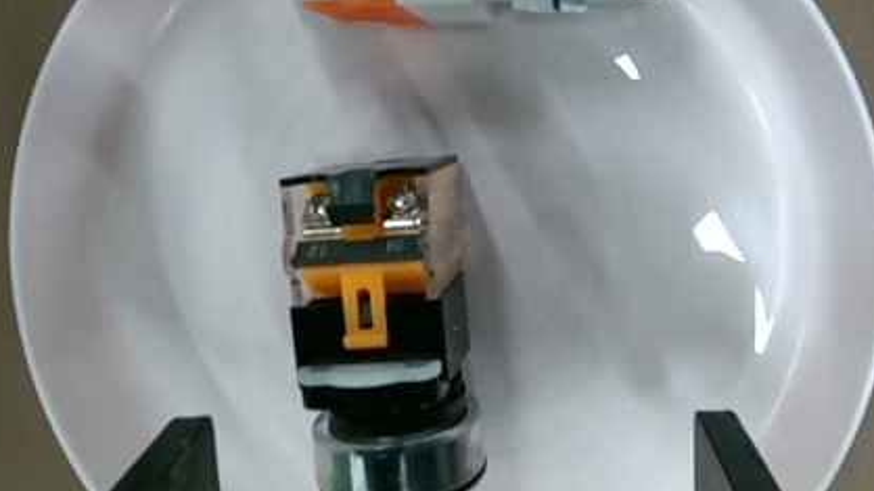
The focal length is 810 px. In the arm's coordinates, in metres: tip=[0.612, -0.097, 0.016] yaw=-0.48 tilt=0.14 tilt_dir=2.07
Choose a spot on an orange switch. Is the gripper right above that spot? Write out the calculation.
Orange switch: at (373, 316)
Where the gripper would land: (455, 427)
Offset right in the picture ≈ -0.013 m
Offset up in the picture ≈ 0.026 m
Picture right, in the arm's axes = (cos(yaw), sin(yaw)) = (cos(-0.48), sin(-0.48)) = (0.887, -0.462)
Picture up, in the arm's axes = (-sin(yaw), cos(yaw)) = (0.462, 0.887)
Move = offset right × picture right + offset up × picture up = -0.013 × (0.887, -0.462) + 0.026 × (0.462, 0.887) = (0.000, 0.029) m
New position = tip + move = (0.612, -0.097) + (0.000, 0.029) = (0.612, -0.068) m
Distance to move = √(0.000² + 0.029²) = 0.029 m
Lined up (within 0.02 m)? 0.029 ≥ 0.02, so no
